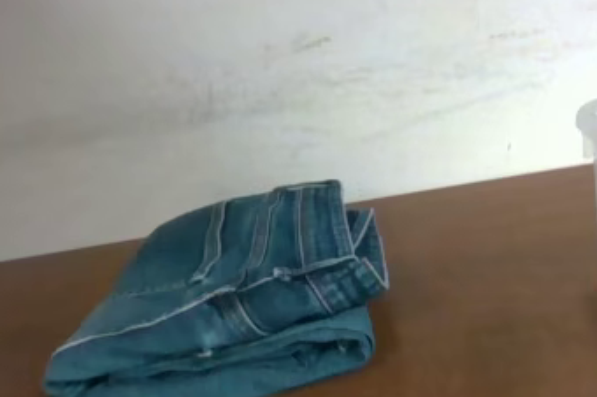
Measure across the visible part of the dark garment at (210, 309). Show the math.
Actual span ≈ 23.2 cm
Edges: (51, 359), (381, 256)
Apparent span = √((381 - 51)² + (359 - 256)²) = 346 px
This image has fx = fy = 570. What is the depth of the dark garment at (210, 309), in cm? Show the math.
Distance = focal length × actual span / apparent span = 570 × 23.2 / 346 = 38.2 cm
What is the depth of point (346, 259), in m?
0.389
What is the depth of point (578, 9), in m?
0.544
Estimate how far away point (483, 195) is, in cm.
59.4
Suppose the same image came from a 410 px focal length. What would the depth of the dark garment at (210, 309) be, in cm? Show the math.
Distance = focal length × actual span / apparent span = 410 × 23.2 / 346 = 27.5 cm
